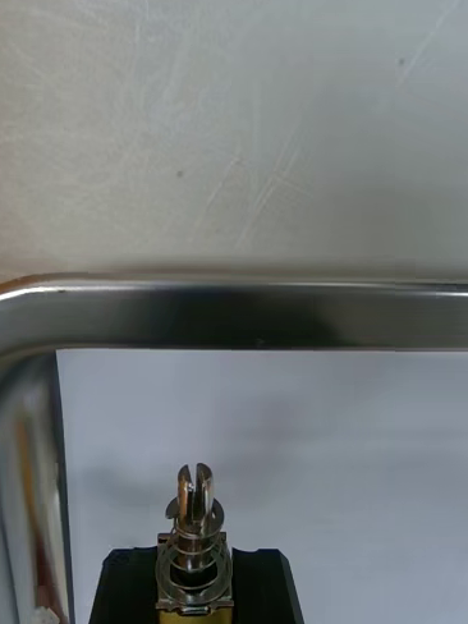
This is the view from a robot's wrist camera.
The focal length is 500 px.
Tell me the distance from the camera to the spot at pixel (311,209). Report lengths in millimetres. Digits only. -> 109
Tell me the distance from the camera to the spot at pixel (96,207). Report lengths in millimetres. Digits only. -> 103
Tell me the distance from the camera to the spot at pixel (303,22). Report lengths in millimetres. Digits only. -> 98
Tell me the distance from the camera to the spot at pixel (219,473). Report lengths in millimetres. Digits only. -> 124
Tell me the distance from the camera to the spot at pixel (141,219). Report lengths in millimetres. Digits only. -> 105
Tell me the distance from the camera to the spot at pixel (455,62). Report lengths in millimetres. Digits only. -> 104
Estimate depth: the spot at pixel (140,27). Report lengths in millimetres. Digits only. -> 94
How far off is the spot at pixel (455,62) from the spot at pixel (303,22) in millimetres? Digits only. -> 32
